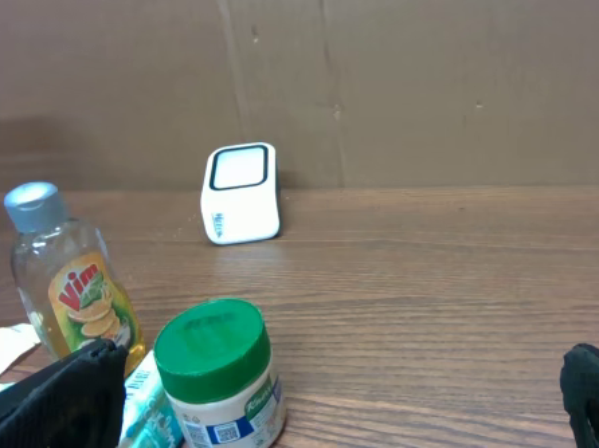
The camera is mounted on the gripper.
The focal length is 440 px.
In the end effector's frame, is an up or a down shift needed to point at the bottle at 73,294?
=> Move the gripper down.
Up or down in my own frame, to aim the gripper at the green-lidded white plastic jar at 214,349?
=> Move down.
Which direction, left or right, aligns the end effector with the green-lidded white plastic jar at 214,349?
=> Left, no doubt.
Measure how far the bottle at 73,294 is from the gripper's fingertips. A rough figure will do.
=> approx 29 centimeters
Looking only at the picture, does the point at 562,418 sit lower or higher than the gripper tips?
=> The point at 562,418 is lower in the picture.
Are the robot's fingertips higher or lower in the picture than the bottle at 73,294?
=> The robot's fingertips are lower in the picture.
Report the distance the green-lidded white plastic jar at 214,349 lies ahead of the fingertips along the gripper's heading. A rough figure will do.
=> 12 centimeters along the approach axis.
